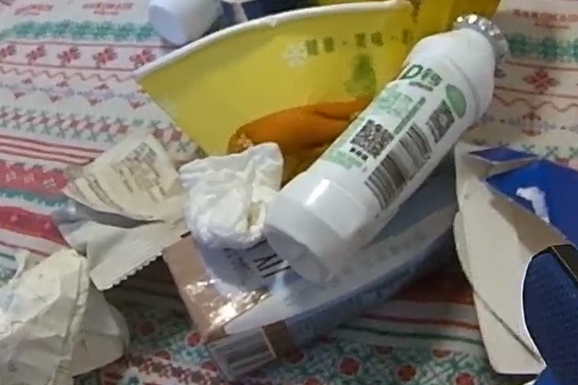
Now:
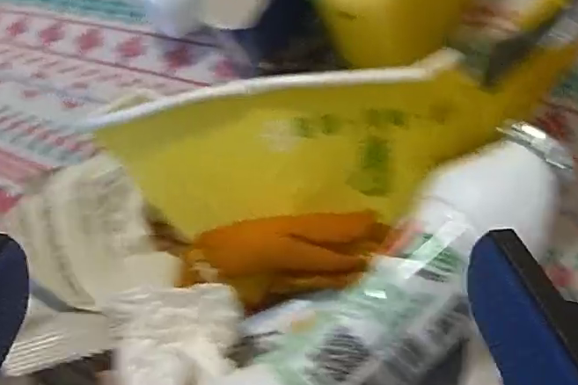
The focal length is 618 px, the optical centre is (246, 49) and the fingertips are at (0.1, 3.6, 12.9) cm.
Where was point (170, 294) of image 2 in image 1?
[224, 160]
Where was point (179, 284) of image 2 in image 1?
[231, 153]
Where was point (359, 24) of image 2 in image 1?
out of view
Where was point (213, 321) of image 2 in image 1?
[261, 172]
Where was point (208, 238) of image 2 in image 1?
[247, 127]
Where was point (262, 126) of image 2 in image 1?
[283, 48]
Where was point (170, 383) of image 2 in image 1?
[238, 207]
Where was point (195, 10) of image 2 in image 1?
[202, 15]
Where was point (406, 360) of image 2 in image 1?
[417, 148]
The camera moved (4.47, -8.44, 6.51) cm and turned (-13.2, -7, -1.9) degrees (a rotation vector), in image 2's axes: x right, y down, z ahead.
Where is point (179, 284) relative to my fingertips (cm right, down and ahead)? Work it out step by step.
In image 1: (231, 153)
Lens distortion: large, but it mostly cancels out here
Corrected for the turn = (231, 153) rotated by (13.2, 7, 1.9) degrees = (306, 10)
Disparity in y = 10 - 284 = -274 px
Pixels from centre = 10 - 49 = -39 px
Depth = (focal length × move down - pixels from centre × move ahead) / disparity = (618 × (-8.44) - (-39) × 6.51) / (-274) = (-5215.92 - (-253.89)) / (-274) = -4962.03 / (-274) = 18.1 cm
Right of the camera ≈ -2.1 cm
Down from the camera ≈ 7.3 cm
From the fingertips = (right, down, depth) - fingertips = (-2.1, 7.3, 18.1) - (0.1, 3.6, 12.9) = (-2.2, 3.7, 5.2) cm
Would closing now pinch that exact spot? no
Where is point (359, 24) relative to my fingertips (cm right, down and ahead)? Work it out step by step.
In image 1: out of view, so can't triangulate
Depth by eye ≈ 21.6 cm
Right of the camera = (x - centre x) × depth / focal length = (359 - 246) × 21.6 / 618 = 3.9 cm
Down from the camera = (y - centre y) × depth / focal length = (24 - 49) × 21.6 / 618 = -0.9 cm
From the fingertips = (right, down, depth) - fingertips = (3.9, -0.9, 21.6) - (0.1, 3.6, 12.9) = (3.8, -4.5, 8.7) cm
Would closing now pinch that exact spot? no
